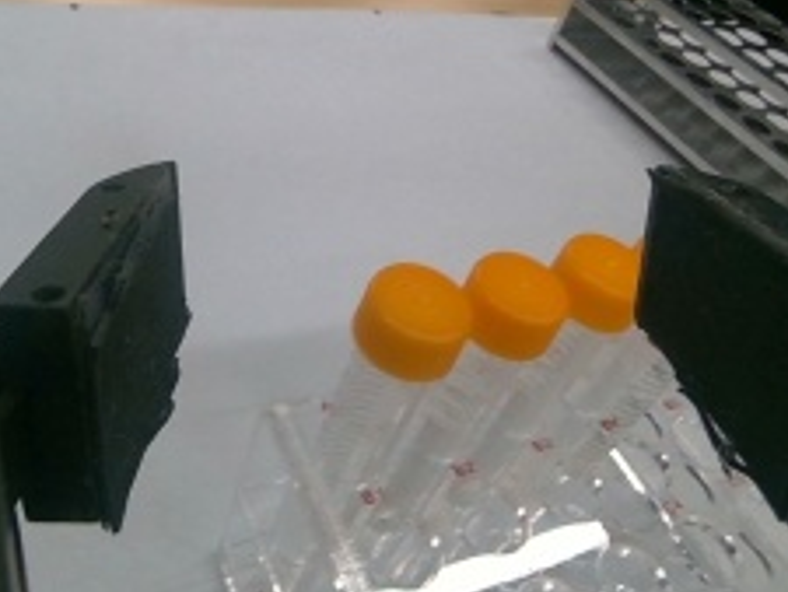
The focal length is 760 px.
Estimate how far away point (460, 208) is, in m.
0.377
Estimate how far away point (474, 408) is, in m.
0.166
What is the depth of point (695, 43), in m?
0.455
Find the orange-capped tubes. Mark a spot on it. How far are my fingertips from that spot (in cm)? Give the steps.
Where the fingertips would meet: pixel (403, 219), depth ≈ 11.2 cm
Orange-capped tubes: pixel (411, 320), depth ≈ 13.8 cm
Ahead = object depth - fingertip depth = 13.8 - 11.2 = 2.6 cm
Right of the fingertips ≈ 0.4 cm
Down from the fingertips ≈ 1.9 cm
Straight-line distance = √(ahead² + right² + down²) = √(2.6² + 0.4² + 1.9²) = 3.2 cm
